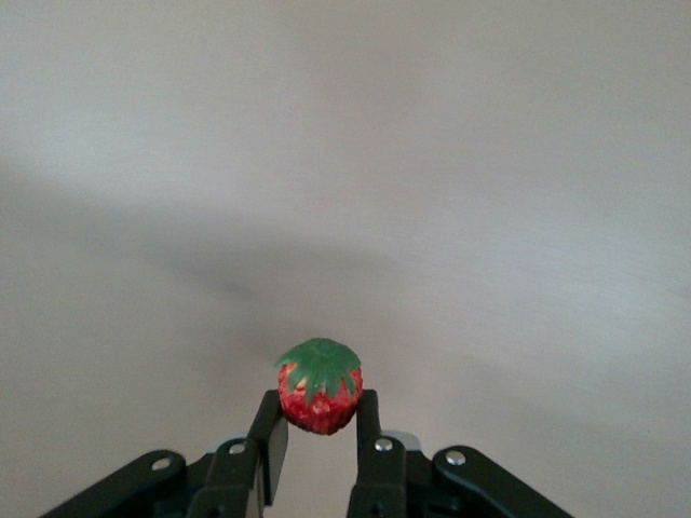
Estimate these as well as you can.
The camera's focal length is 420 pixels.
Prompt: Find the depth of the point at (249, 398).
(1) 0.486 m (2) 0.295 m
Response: 2

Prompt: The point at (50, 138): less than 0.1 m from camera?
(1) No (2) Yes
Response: 1

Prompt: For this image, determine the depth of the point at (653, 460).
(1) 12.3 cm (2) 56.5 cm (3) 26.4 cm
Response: 3

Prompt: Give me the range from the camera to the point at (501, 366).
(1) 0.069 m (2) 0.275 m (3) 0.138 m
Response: 2

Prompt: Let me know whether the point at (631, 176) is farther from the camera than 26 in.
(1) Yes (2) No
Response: 2

